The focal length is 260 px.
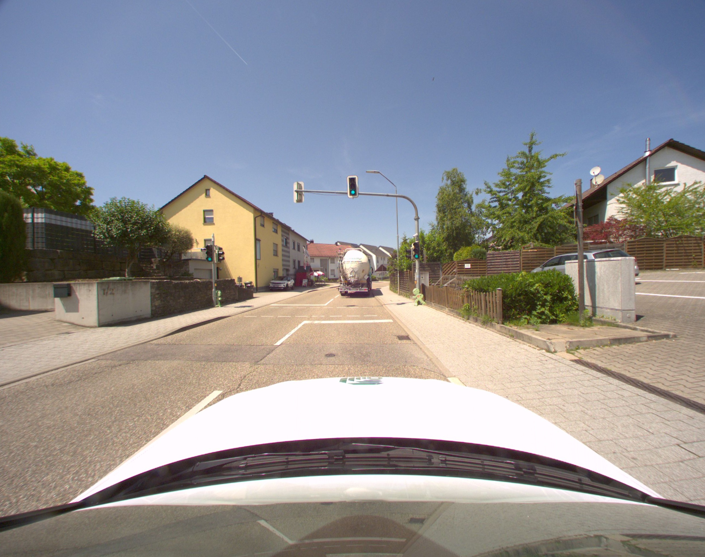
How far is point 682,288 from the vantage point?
26.4 feet

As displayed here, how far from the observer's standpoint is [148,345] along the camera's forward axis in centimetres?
619

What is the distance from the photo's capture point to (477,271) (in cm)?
1651

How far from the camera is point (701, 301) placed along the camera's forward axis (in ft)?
20.9

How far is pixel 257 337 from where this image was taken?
7025mm

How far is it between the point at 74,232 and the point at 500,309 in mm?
17750

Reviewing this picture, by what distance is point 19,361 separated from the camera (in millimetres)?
4821

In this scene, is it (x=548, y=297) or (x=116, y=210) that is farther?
(x=116, y=210)

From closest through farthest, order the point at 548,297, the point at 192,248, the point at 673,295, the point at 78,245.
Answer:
the point at 548,297
the point at 673,295
the point at 78,245
the point at 192,248

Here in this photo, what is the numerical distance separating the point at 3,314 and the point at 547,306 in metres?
16.1

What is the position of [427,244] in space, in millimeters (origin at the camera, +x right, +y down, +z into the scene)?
(4622, -2105, 17265)

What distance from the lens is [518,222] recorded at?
21880 millimetres

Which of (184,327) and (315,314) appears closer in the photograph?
(184,327)

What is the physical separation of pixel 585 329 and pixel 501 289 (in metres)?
1.77

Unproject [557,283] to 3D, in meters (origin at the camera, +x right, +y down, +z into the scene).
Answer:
(4.92, 0.15, 6.48)

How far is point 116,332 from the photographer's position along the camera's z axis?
281 inches

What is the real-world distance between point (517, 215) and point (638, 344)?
747 inches

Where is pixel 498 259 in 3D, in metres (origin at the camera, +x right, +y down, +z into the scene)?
(8.51, -1.03, 15.95)

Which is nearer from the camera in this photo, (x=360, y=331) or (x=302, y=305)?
(x=360, y=331)

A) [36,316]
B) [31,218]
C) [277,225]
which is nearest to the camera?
[36,316]

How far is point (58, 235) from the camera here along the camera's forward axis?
11.5 m

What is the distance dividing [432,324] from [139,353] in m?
7.25

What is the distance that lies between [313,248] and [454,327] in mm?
58687
